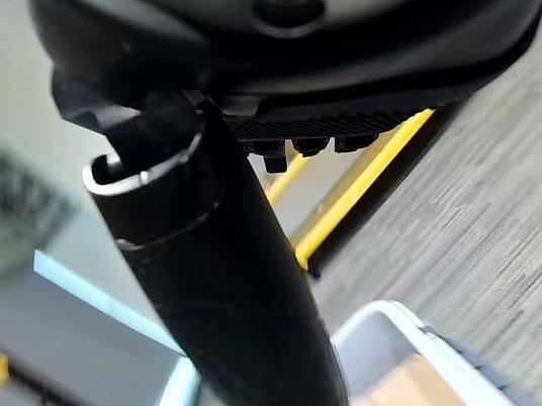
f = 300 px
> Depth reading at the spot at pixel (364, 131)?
7.8cm
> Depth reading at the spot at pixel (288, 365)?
7.2cm
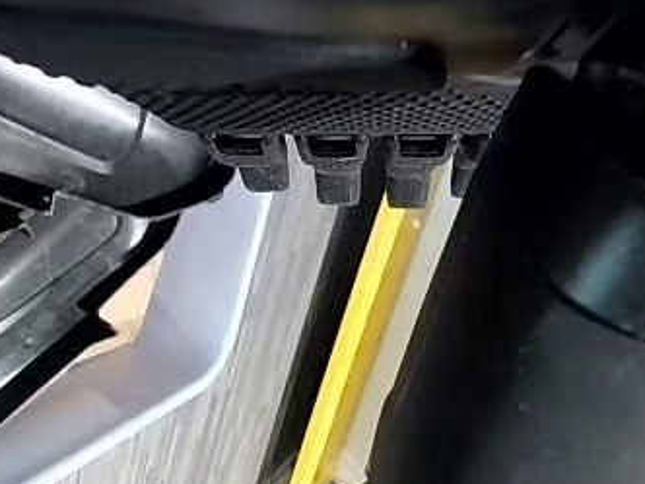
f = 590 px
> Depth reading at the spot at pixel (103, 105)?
39.3cm
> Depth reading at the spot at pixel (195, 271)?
58.5cm
